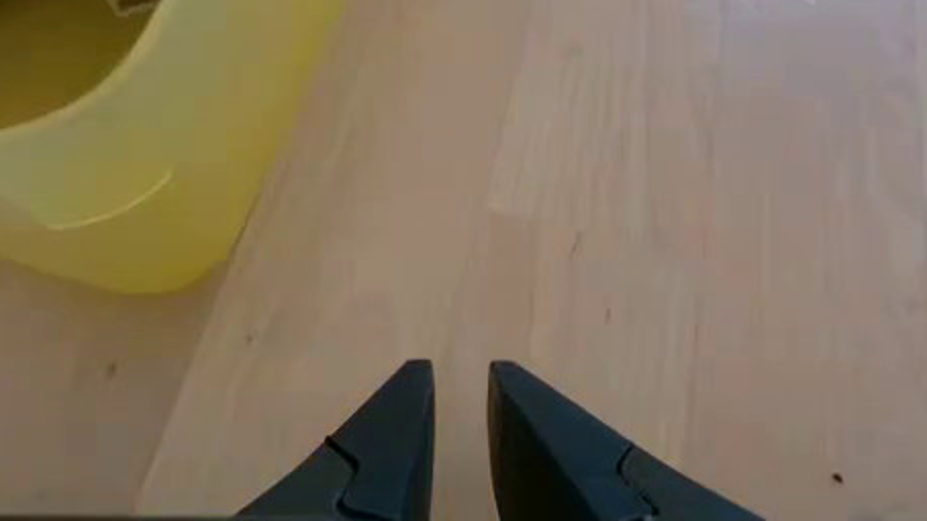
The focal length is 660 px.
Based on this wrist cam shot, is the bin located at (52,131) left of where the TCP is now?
Yep
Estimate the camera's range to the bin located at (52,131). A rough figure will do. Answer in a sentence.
In camera coordinates, the bin located at (52,131) has a depth of 0.09 m.
